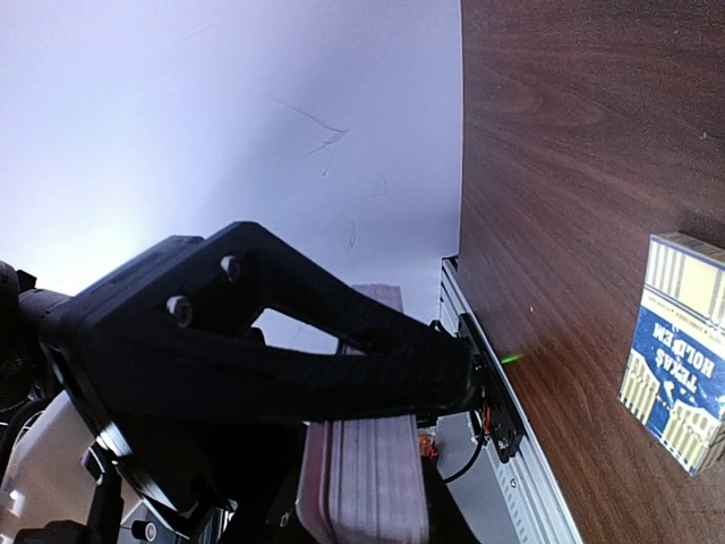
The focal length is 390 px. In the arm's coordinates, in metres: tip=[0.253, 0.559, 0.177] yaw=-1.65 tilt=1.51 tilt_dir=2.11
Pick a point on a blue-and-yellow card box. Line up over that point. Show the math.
Blue-and-yellow card box: pixel (673, 385)
Spot straight below the gripper: (374, 475)
Gap right in the picture ≈ -0.011 m (measured in the arm's xy plane; from this camera angle, the point appears right of the landing spot)
Gap up in the picture ≈ -0.031 m (measured in the arm's xy plane; from this camera angle, the point appears above the landing spot)
Picture right, in the arm's axes = (cos(yaw), sin(yaw)) = (cos(-1.65), sin(-1.65)) = (-0.079, -0.997)
Picture up, in the arm's axes = (-sin(yaw), cos(yaw)) = (0.997, -0.079)
Move = gap right * picture right + gap up * picture up = -0.011 * (-0.079, -0.997) + (-0.031) * (0.997, -0.079) = (-0.030, 0.013) m
Target = tip + move = (0.253, 0.559) + (-0.030, 0.013) = (0.223, 0.572) m
Length of the move = sqrt((-0.030)^2 + 0.013^2) = 0.033 m
Already lined up (within 0.02 m)? 0.033 >= 0.02, so no
